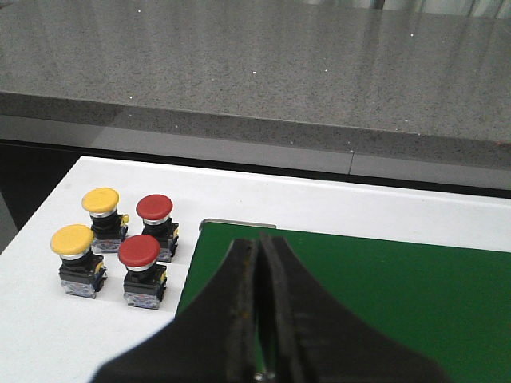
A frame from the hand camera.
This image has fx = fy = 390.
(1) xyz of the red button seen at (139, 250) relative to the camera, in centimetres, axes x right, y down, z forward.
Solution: (-11.0, 7.2, 36.8)
